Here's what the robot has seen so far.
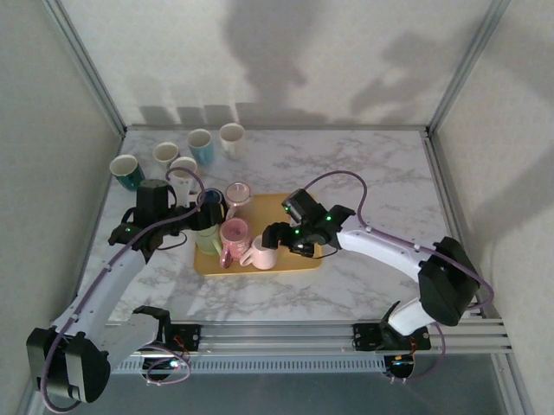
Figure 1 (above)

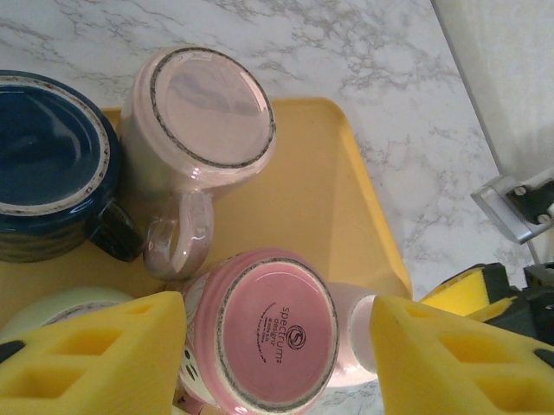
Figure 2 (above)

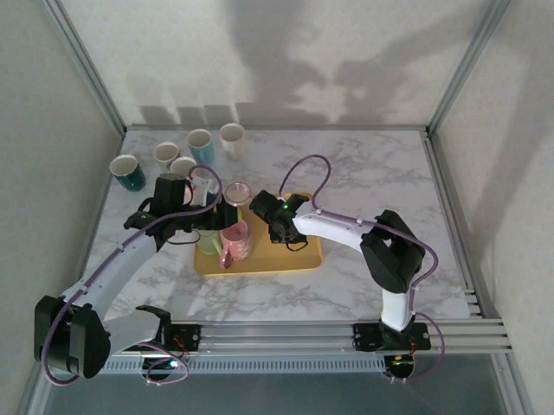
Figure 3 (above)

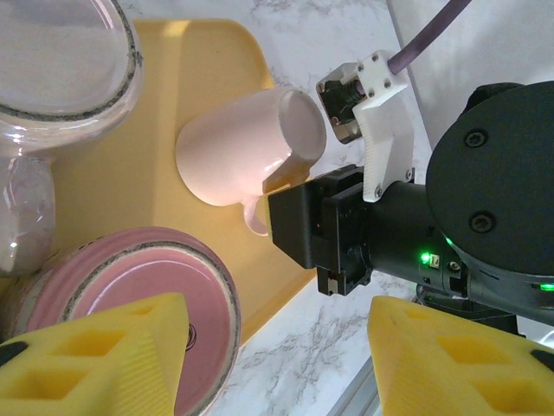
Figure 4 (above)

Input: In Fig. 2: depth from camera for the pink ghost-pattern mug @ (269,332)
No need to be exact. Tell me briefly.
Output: 17 cm, roughly.
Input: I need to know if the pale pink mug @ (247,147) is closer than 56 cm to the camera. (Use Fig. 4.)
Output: Yep.
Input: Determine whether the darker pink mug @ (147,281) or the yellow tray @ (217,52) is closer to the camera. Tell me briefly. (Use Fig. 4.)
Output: Looks like the darker pink mug.
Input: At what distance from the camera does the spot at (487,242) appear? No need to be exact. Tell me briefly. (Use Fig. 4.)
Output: Roughly 10 cm.
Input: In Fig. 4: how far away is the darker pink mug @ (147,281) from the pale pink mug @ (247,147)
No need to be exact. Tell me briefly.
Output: Close to 12 cm.
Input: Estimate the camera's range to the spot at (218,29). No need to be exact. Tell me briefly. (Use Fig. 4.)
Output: The spot at (218,29) sits about 33 cm away.
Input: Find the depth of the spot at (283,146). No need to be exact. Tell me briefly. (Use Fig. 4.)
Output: Approximately 21 cm.
